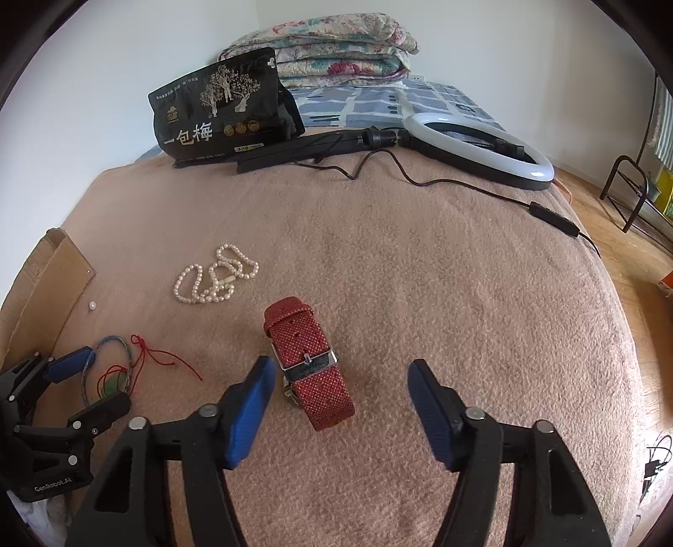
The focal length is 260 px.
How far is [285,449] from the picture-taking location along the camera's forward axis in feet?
0.369

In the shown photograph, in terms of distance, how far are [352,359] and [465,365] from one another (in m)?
0.067

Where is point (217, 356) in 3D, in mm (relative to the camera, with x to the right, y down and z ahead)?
(-75, 40, 145)

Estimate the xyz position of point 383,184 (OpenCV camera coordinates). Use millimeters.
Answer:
(47, -112, 249)

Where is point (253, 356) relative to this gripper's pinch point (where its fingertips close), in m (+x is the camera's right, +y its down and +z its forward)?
(-0.051, 0.002, 0.016)

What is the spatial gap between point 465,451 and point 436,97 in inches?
38.63

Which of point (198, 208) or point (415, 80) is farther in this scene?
point (415, 80)

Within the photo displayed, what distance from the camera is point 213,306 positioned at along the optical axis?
169 mm

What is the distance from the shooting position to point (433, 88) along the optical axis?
31.50 inches

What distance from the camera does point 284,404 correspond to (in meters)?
0.128

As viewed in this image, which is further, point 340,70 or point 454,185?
point 340,70

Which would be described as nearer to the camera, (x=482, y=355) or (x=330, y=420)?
(x=330, y=420)

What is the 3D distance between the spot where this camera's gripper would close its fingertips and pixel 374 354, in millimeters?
24

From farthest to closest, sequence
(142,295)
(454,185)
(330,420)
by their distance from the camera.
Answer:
(454,185) → (142,295) → (330,420)

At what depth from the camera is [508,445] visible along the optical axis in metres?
0.058

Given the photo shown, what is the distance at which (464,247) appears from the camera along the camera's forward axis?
0.190 metres

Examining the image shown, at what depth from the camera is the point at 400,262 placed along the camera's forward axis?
0.601 ft

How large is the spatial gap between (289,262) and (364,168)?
0.161 metres

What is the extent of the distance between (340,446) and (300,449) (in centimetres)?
2.0

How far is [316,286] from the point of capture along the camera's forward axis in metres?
0.174

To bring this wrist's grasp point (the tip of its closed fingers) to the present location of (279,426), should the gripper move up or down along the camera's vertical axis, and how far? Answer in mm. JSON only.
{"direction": "down", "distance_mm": 33}

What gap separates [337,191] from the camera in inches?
9.62

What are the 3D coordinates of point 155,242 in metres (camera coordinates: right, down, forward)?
(-0.194, -0.053, 0.222)

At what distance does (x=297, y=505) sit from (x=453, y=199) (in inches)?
10.98

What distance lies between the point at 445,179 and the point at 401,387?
0.228 metres

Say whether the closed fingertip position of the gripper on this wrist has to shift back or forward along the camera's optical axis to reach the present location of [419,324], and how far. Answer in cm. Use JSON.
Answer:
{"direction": "forward", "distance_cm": 2.2}

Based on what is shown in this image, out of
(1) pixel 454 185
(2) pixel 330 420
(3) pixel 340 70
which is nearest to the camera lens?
(2) pixel 330 420
